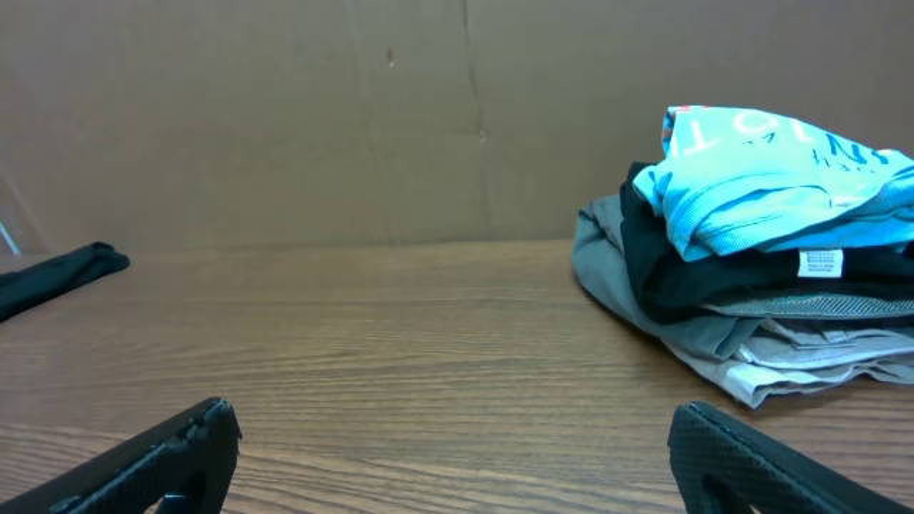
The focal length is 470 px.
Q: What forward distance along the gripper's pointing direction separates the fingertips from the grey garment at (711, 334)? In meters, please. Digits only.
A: 0.203
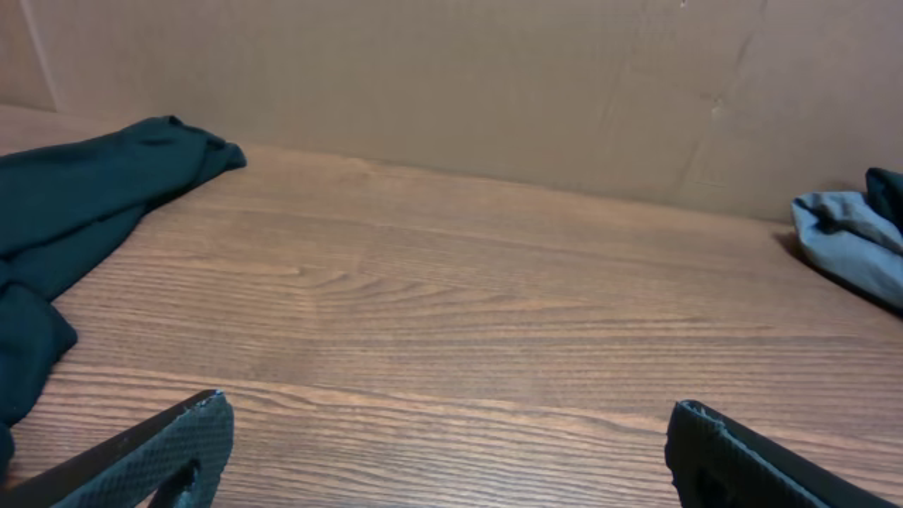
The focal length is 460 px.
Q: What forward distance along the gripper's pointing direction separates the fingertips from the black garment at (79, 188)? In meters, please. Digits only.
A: 0.294
